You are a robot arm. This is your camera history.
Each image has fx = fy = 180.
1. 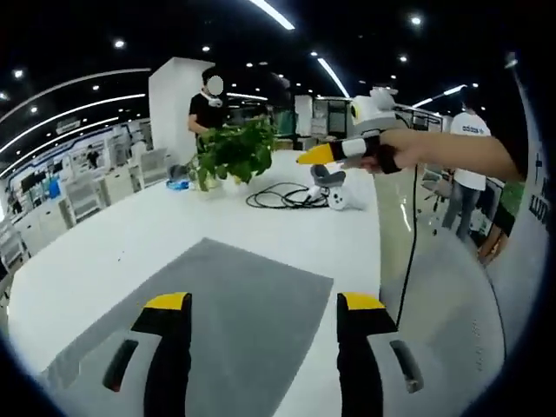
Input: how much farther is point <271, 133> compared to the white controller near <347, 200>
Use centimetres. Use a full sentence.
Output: The additional distance from the camera to point <271, 133>, beyond the white controller near <347, 200>, is 12.2 centimeters.
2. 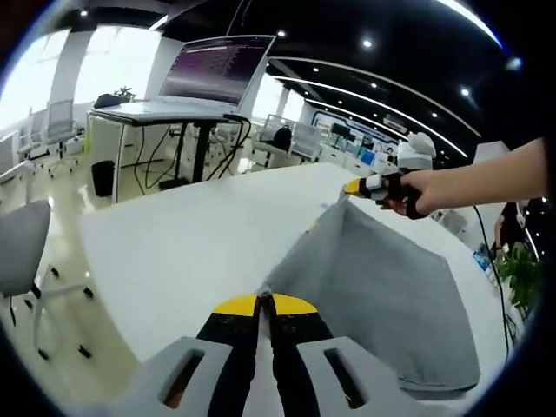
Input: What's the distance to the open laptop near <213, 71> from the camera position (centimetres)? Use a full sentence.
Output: The distance from the camera to the open laptop near <213, 71> is 36.3 centimeters.
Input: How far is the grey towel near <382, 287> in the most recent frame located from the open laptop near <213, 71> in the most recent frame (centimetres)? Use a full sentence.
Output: The 3D distance between the grey towel near <382, 287> in the most recent frame and the open laptop near <213, 71> in the most recent frame comes to 57.7 centimeters.
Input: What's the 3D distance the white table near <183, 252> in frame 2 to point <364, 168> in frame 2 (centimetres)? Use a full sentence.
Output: The Euclidean distance from the white table near <183, 252> in frame 2 to point <364, 168> in frame 2 measures 280.7 centimeters.
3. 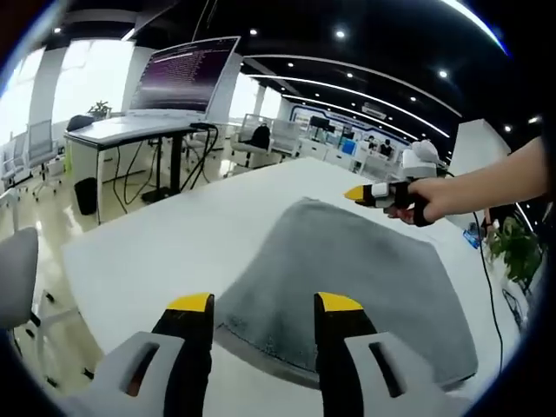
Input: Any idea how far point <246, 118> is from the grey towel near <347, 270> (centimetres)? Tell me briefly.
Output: Straight-line distance, point <246, 118> to the grey towel near <347, 270>: 292.4 centimeters.
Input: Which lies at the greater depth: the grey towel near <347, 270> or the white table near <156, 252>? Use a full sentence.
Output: Between the white table near <156, 252> and the grey towel near <347, 270>, the one that lies farther from the camera is the grey towel.
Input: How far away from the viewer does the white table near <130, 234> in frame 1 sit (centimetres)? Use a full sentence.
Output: The white table near <130, 234> in frame 1 has a depth from the camera of 48.4 centimeters.
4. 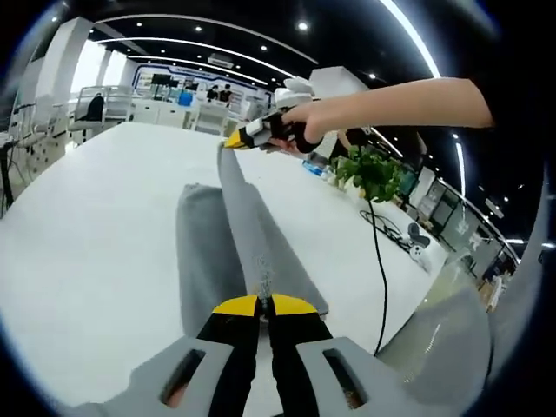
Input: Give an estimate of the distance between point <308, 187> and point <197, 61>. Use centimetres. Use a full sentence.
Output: Going straight from point <308, 187> to point <197, 61> covers 648.7 centimeters.
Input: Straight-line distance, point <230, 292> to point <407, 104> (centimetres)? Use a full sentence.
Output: The Euclidean distance from point <230, 292> to point <407, 104> measures 32.8 centimeters.
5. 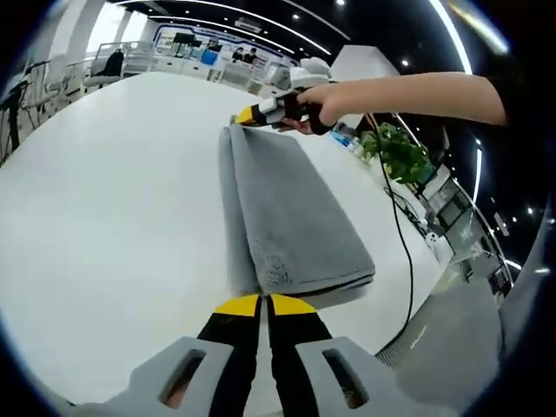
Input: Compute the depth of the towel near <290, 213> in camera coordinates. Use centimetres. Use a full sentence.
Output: The distance between the lens and the towel near <290, 213> is 19.5 centimeters.
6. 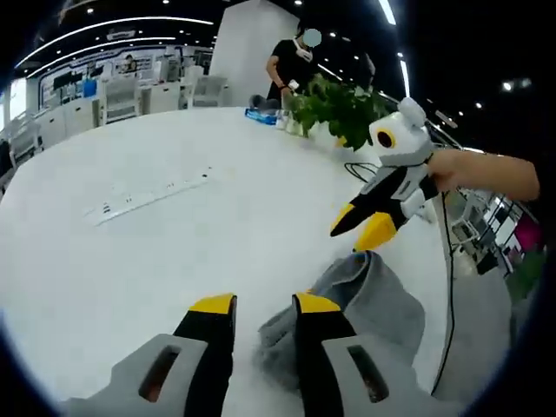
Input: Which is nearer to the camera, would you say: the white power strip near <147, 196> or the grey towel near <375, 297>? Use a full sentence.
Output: The nearer to the camera, of the white power strip near <147, 196> and the grey towel near <375, 297>, is the grey towel.
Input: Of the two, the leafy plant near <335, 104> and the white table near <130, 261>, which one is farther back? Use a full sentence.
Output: In terms of distance to the camera, between the leafy plant near <335, 104> and the white table near <130, 261> the larger belongs to the leafy plant.
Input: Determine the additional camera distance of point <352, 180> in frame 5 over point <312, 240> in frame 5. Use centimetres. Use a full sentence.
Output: The camera's distance to point <352, 180> in frame 5 is greater than its distance to point <312, 240> in frame 5 by 33.2 centimeters.
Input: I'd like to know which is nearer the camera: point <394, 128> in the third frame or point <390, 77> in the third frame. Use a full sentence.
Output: Of point <394, 128> in the third frame and point <390, 77> in the third frame, nearest the camera position is point <390, 77> in the third frame.
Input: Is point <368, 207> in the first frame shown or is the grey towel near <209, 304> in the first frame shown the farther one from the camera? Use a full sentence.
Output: Measured from the camera, the farther of point <368, 207> in the first frame shown and the grey towel near <209, 304> in the first frame shown is point <368, 207> in the first frame shown.
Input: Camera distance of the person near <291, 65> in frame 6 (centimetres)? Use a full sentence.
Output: From where the picture was taken, the person near <291, 65> in frame 6 is about 111.0 centimeters away.
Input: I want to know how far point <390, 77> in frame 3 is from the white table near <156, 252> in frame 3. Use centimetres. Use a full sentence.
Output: A straight line from point <390, 77> in frame 3 to the white table near <156, 252> in frame 3 would be 441.0 centimeters long.
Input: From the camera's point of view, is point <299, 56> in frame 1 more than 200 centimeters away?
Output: yes
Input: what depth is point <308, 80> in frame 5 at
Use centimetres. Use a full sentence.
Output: Point <308, 80> in frame 5 is at a depth of 24.2 centimeters.
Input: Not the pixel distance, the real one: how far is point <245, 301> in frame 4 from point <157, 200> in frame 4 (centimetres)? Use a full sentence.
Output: The segment joining point <245, 301> in frame 4 and point <157, 200> in frame 4 has a length of 30.6 centimeters.
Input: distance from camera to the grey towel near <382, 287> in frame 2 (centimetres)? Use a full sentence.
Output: The depth of the grey towel near <382, 287> in frame 2 is 19.1 centimeters.
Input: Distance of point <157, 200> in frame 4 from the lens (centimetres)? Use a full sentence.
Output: Along the camera's viewing axis, point <157, 200> in frame 4 is 31.0 centimeters out.
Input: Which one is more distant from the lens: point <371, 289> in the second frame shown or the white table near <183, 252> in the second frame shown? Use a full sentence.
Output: Between point <371, 289> in the second frame shown and the white table near <183, 252> in the second frame shown, the one lying at greater depth is point <371, 289> in the second frame shown.
